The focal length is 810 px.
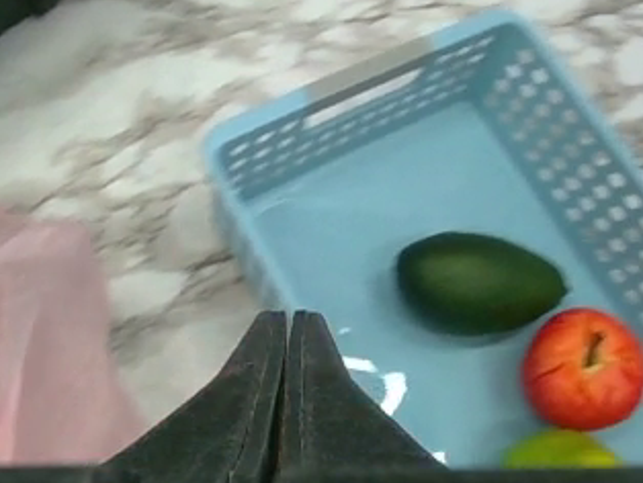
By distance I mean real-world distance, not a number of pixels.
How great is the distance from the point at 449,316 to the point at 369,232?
7.7 cm

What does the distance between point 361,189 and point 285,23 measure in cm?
12.8

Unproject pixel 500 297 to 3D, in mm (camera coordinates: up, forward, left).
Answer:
(-30, 426, -95)

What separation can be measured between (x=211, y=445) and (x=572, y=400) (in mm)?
356

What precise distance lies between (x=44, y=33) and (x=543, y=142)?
31.3 centimetres

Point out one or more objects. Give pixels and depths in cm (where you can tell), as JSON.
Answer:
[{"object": "red apple", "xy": [584, 367], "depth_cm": 41.1}, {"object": "blue basket", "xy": [340, 111]}, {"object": "dark green fruit", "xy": [480, 283], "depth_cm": 42.3}]

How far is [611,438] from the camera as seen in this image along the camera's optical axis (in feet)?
1.514

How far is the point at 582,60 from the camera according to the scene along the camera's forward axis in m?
0.563

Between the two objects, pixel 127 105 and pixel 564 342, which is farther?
pixel 127 105

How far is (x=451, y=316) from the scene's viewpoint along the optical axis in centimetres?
43.3

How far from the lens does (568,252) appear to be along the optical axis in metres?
0.499

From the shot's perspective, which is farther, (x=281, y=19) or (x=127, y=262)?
(x=281, y=19)

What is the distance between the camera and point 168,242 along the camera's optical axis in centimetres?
46.0

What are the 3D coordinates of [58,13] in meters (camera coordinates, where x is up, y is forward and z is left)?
(0.143, 0.500, 0.165)

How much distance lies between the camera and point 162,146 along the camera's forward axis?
18.94 inches

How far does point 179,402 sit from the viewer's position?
1.408ft

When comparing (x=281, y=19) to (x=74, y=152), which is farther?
(x=281, y=19)

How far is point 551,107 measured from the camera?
0.463m
